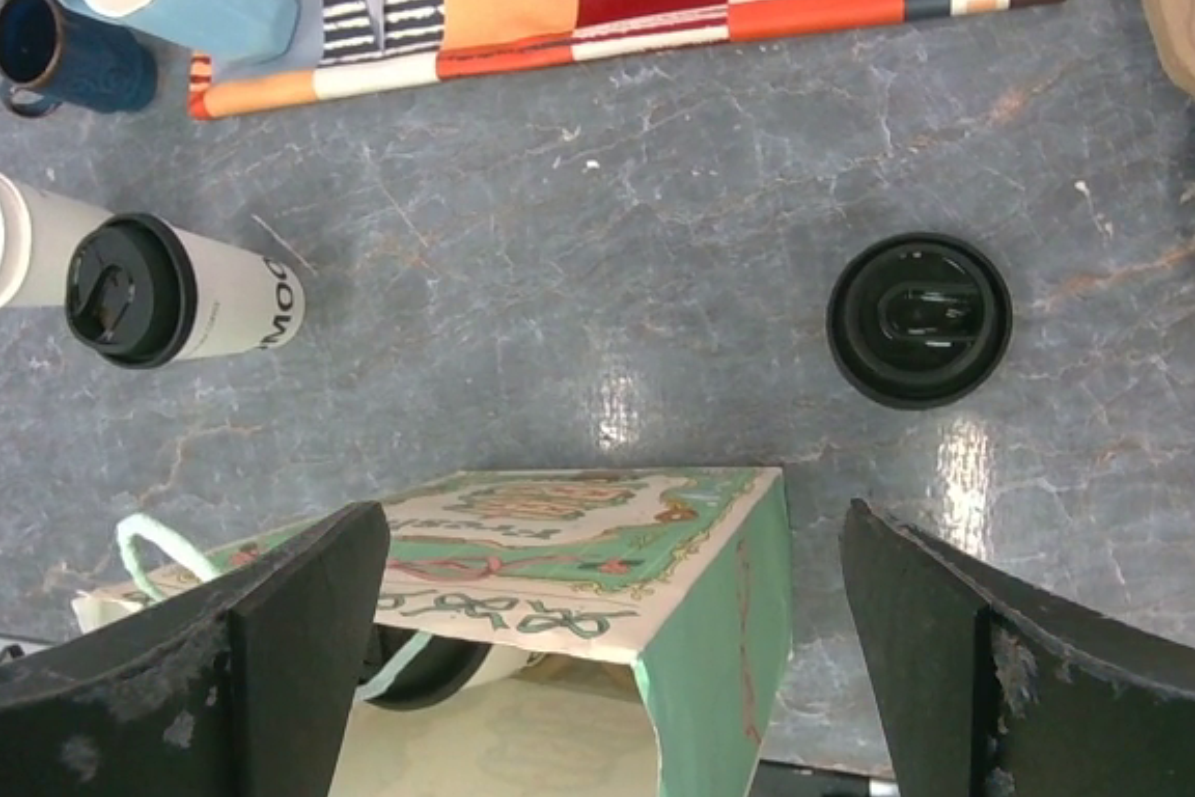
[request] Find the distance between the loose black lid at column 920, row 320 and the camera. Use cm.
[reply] around 39.7 cm
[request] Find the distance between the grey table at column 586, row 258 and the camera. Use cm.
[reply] around 49.6 cm
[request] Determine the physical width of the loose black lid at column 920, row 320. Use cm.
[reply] around 8.7 cm
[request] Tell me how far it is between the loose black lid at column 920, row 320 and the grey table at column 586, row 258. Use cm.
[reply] around 20.1 cm
